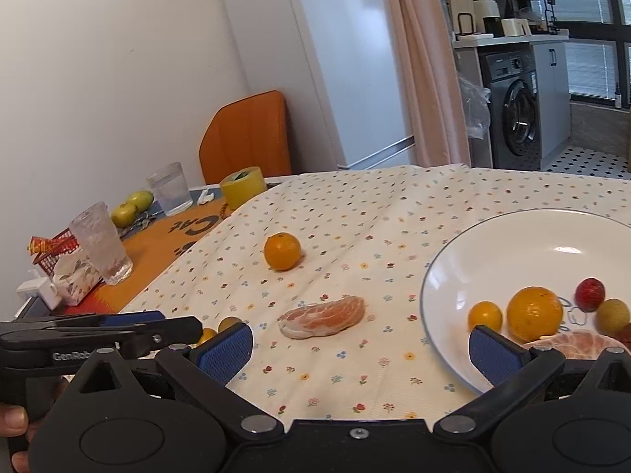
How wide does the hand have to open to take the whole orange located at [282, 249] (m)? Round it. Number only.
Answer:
0.04
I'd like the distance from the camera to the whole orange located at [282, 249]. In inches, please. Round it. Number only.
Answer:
14
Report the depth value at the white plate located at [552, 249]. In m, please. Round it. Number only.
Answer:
0.26
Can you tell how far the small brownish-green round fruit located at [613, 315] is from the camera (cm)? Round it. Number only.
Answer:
18
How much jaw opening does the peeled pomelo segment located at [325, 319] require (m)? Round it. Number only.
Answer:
0.03
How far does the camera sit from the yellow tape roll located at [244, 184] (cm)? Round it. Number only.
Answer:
55
